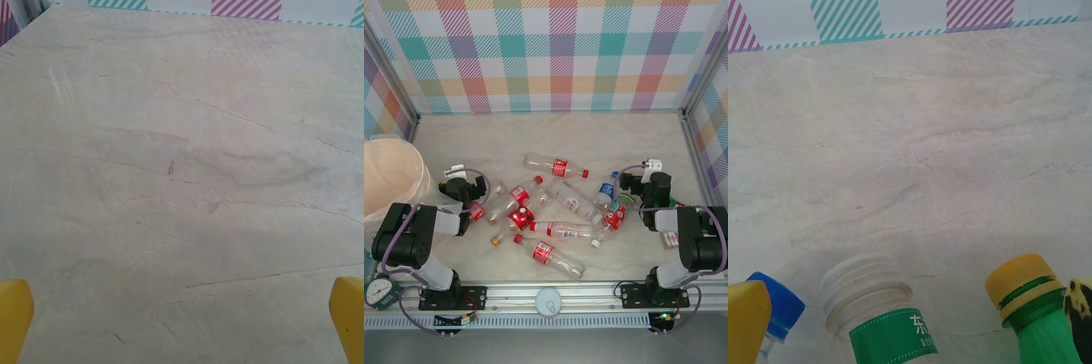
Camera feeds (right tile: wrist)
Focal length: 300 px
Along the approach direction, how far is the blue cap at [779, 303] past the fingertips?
24 mm
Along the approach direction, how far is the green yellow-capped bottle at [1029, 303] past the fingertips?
21 mm
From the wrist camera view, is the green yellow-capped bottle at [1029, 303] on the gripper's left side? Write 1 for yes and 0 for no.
0
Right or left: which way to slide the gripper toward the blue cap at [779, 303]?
left
